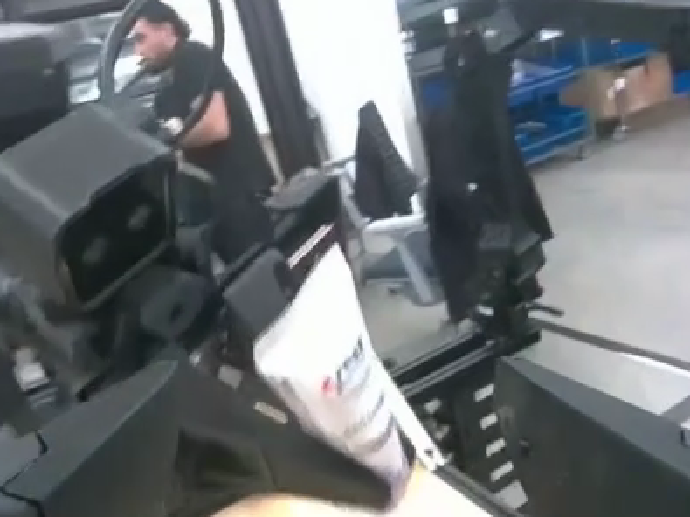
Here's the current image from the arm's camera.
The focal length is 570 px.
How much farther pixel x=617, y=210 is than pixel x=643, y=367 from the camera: 1.72 m.
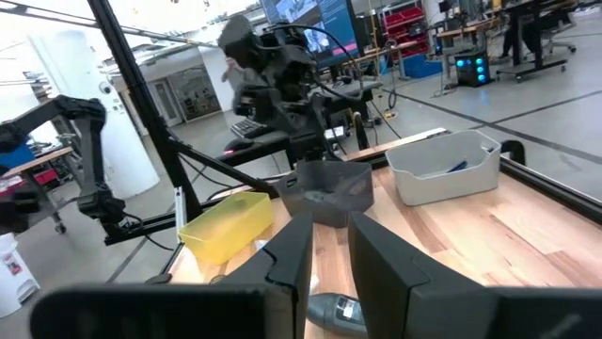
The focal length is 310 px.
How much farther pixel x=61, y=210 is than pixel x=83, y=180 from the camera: 3.51 m.
